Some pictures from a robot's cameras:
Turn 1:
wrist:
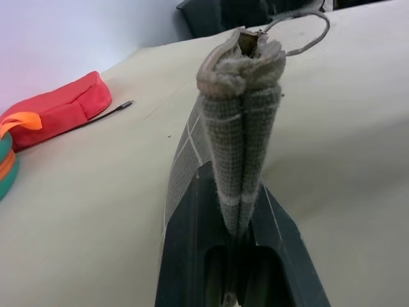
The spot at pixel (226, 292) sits 6.4 cm from the camera.
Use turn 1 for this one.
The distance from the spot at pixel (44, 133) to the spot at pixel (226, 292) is 46.0 cm.
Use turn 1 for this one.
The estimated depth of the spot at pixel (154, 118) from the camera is 38.3 cm.
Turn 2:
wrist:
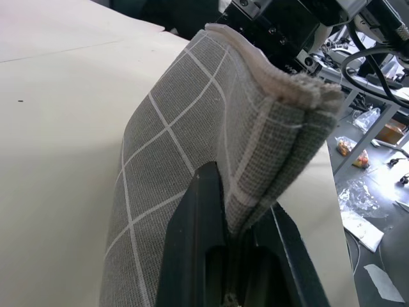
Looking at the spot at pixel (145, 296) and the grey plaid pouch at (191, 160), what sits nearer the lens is the spot at pixel (145, 296).
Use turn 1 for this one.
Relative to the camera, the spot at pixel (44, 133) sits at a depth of 42.6 cm.
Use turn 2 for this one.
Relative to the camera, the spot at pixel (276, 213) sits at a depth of 6.5 cm.
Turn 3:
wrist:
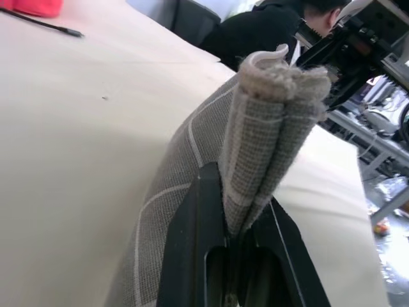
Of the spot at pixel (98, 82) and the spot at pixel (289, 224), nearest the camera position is the spot at pixel (289, 224).
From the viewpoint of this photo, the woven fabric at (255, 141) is 5.6 cm away.
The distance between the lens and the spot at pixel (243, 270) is 6.4 cm.
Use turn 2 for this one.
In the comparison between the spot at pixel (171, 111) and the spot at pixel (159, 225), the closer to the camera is the spot at pixel (159, 225).
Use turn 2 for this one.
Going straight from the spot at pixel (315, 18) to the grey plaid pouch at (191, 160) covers 13.8 cm.
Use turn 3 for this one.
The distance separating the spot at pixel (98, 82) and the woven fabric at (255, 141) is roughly 25.4 cm.
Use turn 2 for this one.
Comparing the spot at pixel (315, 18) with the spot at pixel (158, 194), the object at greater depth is the spot at pixel (315, 18).
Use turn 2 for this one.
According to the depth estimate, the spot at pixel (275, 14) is 16.9 cm from the camera.
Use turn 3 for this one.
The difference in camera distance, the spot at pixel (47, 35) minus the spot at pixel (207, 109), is 17.8 cm.
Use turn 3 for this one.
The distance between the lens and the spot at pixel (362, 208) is 32.8 cm.
